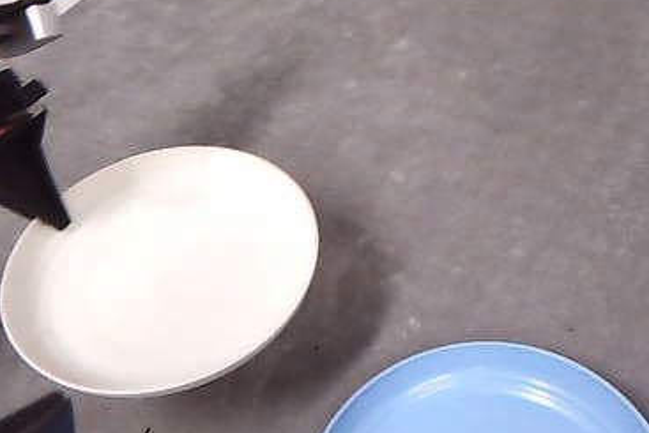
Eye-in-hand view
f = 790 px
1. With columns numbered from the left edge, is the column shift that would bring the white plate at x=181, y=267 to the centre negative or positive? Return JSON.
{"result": "positive"}
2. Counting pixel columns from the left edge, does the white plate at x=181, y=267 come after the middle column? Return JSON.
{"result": "no"}
